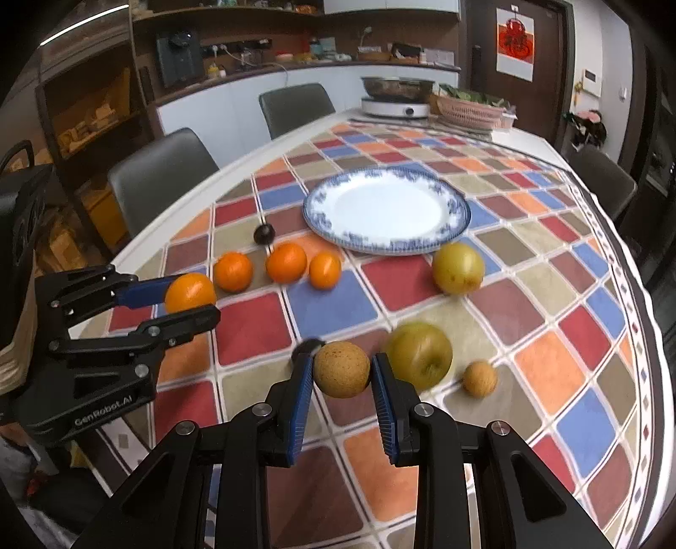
- Seen from the camera, which is farther off, the green apple at x=418, y=355 or the plate at x=459, y=211? Tell me briefly.
- The plate is the more distant one.
- Say which is more distant from the camera: the small brown fruit at x=341, y=368 or the yellow-green fruit at x=457, y=267. Tell me briefly.
- Probably the yellow-green fruit.
- Less than 8 inches between the lens and the point at x=205, y=244? Write 1 for yes and 0 for no.
- 0
- I need to know which is nearer the camera, the point at x=363, y=321 or the point at x=193, y=308. Tell me briefly.
- The point at x=193, y=308.
- Is the point at x=345, y=391 less than 2 inches away from where the picture was taken? Write 1 for yes and 0 for no.
- 0
- does the camera sit more than 10 inches from the point at x=445, y=269
Write 1 for yes and 0 for no.
- 0
